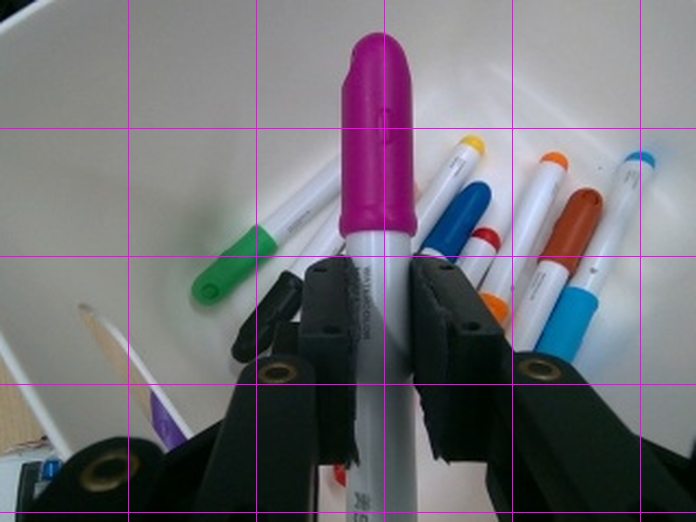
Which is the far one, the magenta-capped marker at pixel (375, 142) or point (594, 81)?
point (594, 81)
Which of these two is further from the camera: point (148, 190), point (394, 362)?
point (148, 190)
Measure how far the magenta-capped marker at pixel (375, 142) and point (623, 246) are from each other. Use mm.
194 mm
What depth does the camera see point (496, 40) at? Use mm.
264 mm
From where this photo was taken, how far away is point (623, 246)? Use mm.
244 mm
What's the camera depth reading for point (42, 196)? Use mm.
138 mm
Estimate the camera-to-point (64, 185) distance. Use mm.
147 mm
